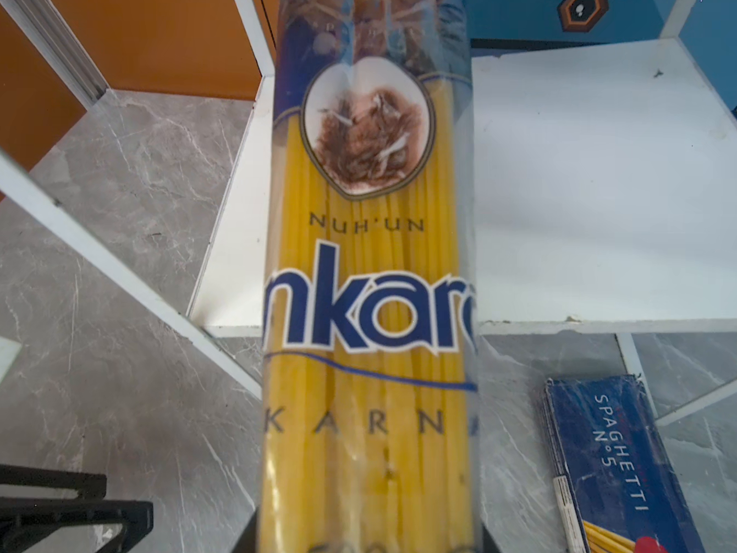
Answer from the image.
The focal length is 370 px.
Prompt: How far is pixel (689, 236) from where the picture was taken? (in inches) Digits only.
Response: 6.7

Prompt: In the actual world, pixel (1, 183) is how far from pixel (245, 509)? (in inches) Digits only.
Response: 10.4

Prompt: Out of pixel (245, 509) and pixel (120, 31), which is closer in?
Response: pixel (245, 509)

